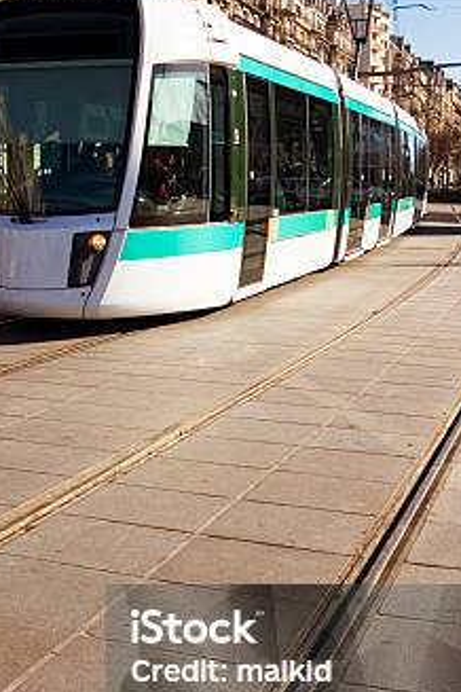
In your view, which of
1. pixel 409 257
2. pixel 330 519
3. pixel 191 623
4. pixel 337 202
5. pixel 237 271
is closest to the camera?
pixel 191 623

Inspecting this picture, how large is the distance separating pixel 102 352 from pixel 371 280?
9306mm

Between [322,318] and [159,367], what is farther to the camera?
[322,318]

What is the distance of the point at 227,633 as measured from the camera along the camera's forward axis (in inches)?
166

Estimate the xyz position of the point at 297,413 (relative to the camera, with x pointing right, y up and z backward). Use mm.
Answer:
(477, -486, -8272)

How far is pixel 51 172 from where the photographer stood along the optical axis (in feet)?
36.8

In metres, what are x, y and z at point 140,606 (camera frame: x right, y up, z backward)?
(-0.35, -1.02, -4.45)

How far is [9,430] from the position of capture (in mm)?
7547

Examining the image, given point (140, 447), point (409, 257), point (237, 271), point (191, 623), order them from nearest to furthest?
point (191, 623)
point (140, 447)
point (237, 271)
point (409, 257)

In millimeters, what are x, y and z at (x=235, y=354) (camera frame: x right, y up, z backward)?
(50, -84, -11066)

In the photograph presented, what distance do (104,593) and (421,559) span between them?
1461mm

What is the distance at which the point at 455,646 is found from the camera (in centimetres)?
412

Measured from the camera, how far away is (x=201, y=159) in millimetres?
11994

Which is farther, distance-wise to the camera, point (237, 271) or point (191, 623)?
point (237, 271)

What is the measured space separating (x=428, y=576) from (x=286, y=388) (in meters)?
4.47

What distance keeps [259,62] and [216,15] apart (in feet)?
4.68

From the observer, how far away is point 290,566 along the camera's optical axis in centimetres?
497

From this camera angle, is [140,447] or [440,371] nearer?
[140,447]

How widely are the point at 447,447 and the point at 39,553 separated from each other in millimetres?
3141

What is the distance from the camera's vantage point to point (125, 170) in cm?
1115

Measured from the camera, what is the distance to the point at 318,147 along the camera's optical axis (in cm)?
1723

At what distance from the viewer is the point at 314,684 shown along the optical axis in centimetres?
383

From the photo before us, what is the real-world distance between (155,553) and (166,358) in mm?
5667
